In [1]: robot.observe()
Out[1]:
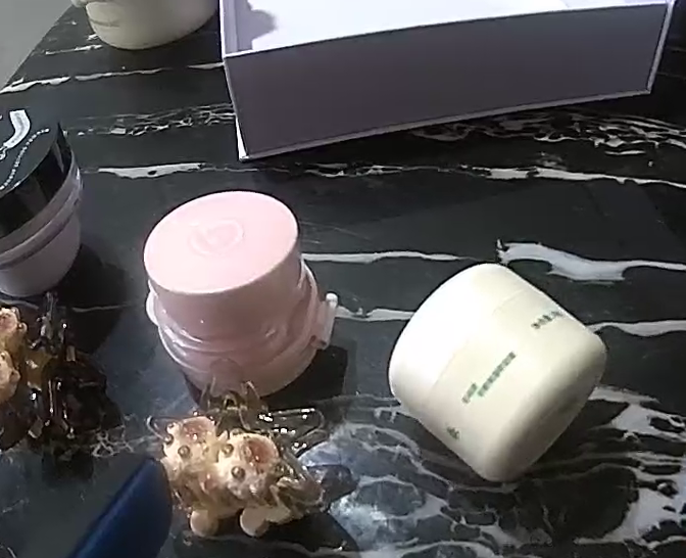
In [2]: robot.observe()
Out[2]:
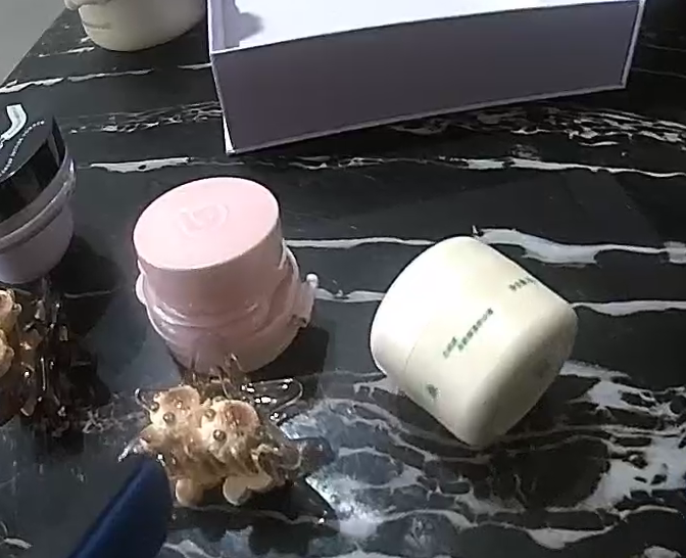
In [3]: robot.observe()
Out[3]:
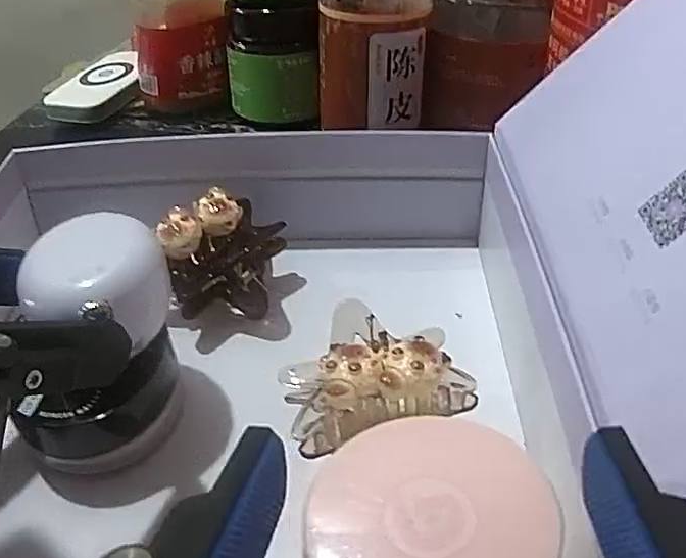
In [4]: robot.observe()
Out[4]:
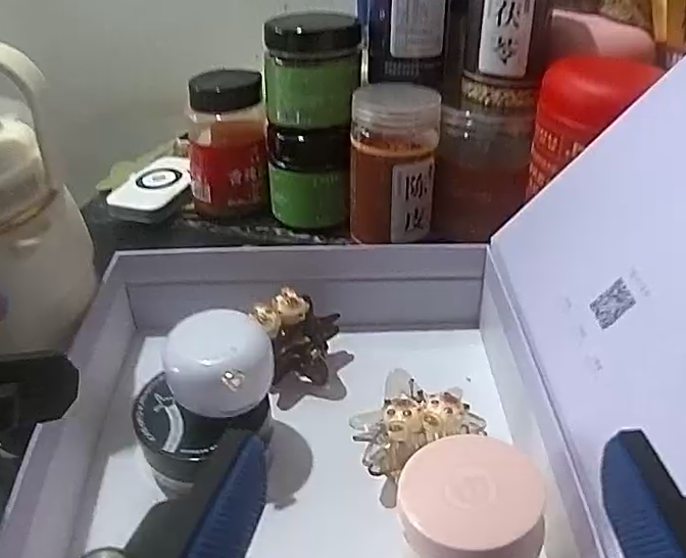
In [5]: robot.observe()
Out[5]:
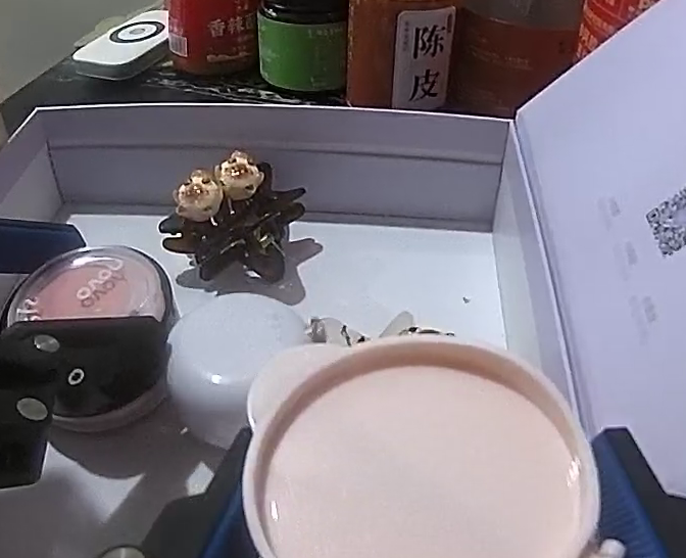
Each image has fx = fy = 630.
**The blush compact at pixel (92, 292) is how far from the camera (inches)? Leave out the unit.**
7.9

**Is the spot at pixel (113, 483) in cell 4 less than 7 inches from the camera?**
no

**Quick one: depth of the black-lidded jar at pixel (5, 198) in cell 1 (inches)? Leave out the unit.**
8.1

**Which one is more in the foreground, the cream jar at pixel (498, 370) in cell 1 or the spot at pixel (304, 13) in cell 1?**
cream jar at pixel (498, 370) in cell 1

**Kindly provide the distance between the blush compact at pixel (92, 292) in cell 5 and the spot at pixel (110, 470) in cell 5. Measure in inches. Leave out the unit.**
2.4

